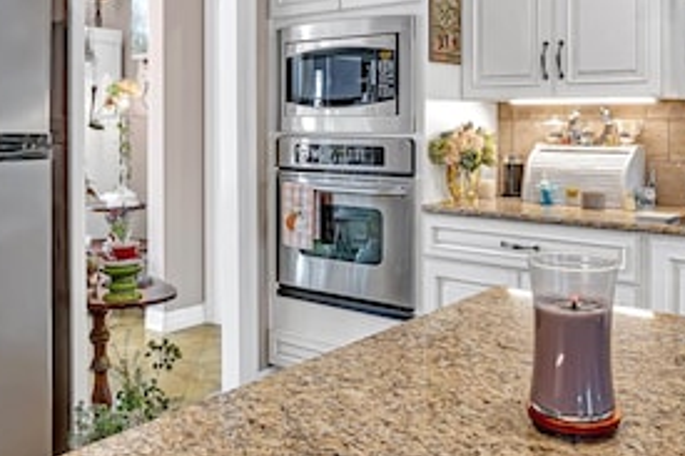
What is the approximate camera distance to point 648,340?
1.34 m

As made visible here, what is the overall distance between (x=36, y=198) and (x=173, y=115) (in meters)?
2.95

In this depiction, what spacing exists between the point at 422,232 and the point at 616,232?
0.81 m

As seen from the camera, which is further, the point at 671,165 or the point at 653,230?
the point at 671,165

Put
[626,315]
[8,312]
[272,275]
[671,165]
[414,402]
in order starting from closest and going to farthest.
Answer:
[414,402]
[626,315]
[8,312]
[671,165]
[272,275]

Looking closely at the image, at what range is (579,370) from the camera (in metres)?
0.92

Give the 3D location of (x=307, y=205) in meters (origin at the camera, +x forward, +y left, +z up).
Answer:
(3.38, 0.15, 0.11)

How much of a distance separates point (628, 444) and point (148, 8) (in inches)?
187

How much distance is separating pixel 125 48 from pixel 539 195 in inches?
158

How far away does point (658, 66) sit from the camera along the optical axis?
2.71 meters

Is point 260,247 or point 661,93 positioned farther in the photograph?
point 260,247

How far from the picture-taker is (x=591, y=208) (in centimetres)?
293

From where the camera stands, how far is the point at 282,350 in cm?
360

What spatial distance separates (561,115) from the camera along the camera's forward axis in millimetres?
3308

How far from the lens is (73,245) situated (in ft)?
7.33

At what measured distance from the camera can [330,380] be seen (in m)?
1.14

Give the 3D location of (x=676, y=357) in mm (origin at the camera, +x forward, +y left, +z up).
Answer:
(1236, -550, -210)

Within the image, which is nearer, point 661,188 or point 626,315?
point 626,315

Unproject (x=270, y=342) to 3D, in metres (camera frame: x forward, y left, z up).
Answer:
(3.62, 0.34, -0.53)

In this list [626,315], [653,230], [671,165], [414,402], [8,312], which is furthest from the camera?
[671,165]

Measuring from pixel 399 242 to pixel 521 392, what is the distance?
6.79 ft

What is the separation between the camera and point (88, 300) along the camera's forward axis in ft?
8.36

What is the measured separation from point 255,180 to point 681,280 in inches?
74.3
